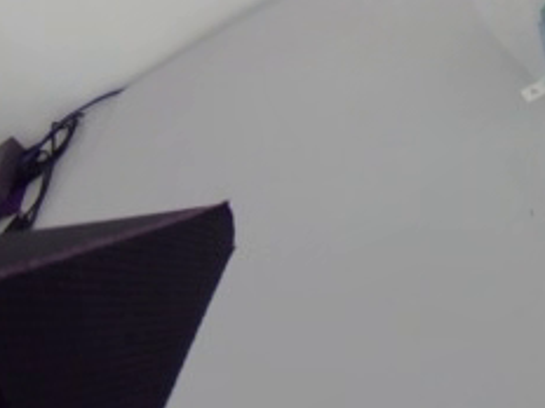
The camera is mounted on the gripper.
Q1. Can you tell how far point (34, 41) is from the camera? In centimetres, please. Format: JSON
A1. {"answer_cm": 70.5}

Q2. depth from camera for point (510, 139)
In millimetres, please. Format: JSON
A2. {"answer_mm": 352}

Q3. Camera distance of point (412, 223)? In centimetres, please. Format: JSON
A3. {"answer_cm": 36.3}

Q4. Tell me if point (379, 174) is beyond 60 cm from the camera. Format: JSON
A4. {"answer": false}

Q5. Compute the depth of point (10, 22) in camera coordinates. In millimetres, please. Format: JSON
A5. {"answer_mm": 680}

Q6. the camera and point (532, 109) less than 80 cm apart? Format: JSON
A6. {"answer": true}

